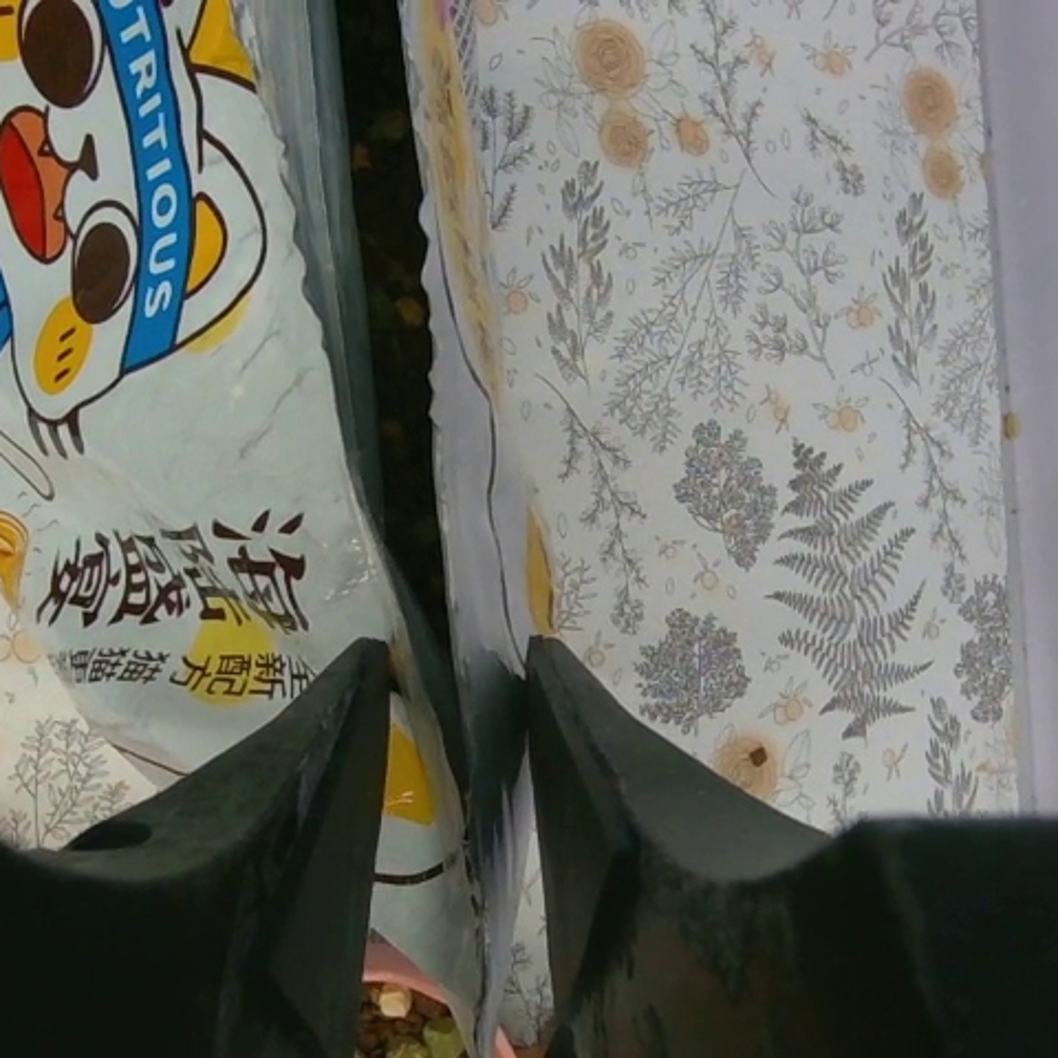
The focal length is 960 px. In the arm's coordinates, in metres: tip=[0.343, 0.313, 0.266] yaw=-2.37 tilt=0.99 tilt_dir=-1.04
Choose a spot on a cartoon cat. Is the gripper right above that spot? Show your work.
Cartoon cat: at (104, 247)
Where the gripper would land: (455, 657)
Gap right in the image ≈ -0.056 m
Gap up in the image ≈ 0.086 m
Image right, in the arm's axes = (cos(yaw), sin(yaw)) = (cos(-2.37), sin(-2.37)) = (-0.717, -0.697)
Image up, in the arm's axes = (-sin(yaw), cos(yaw)) = (0.697, -0.717)
Move = gap right · image right + gap up · image up = -0.056 · (-0.717, -0.697) + 0.086 · (0.697, -0.717) = (0.100, -0.023) m
Target = tip + move = (0.343, 0.313) + (0.100, -0.023) = (0.443, 0.290) m
Length of the move = √(0.100² + (-0.023)²) = 0.103 m
Lined up (within 0.02 m)? 0.103 ≥ 0.02, so no
